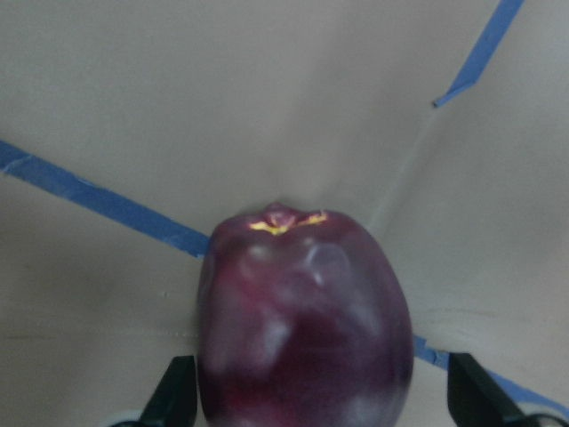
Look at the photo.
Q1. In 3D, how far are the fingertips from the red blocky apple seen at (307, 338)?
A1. 1.9 centimetres

